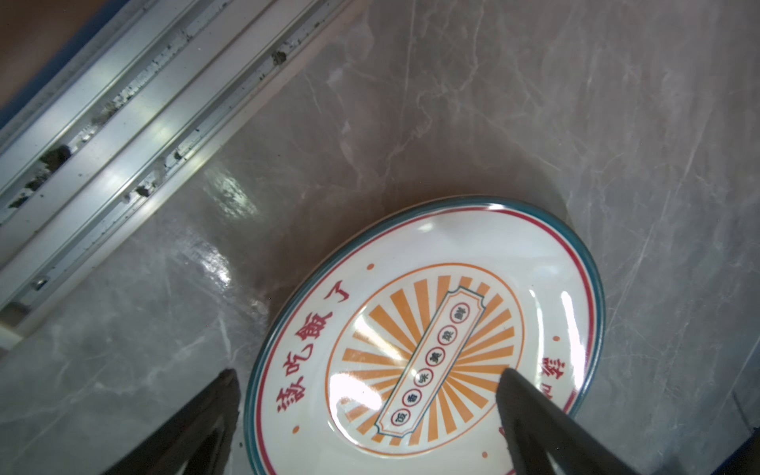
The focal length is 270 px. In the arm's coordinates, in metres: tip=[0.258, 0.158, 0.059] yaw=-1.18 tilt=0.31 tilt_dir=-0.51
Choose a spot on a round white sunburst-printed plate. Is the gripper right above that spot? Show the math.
Round white sunburst-printed plate: at (460, 292)
Where the gripper would land: (353, 322)
Gap right in the image ≈ 0.058 m
Gap up in the image ≈ 0.007 m
Image right, in the arm's axes = (cos(yaw), sin(yaw)) = (cos(-1.18), sin(-1.18)) = (0.381, -0.925)
Image up, in the arm's axes = (-sin(yaw), cos(yaw)) = (0.925, 0.381)
Move = gap right × image right + gap up × image up = 0.058 × (0.381, -0.925) + 0.007 × (0.925, 0.381) = (0.029, -0.051) m
New position = tip + move = (0.258, 0.158) + (0.029, -0.051) = (0.287, 0.107) m
Distance to move = √(0.029² + (-0.051)²) = 0.059 m
Lined up (within 0.02 m)? 0.059 ≥ 0.02, so no
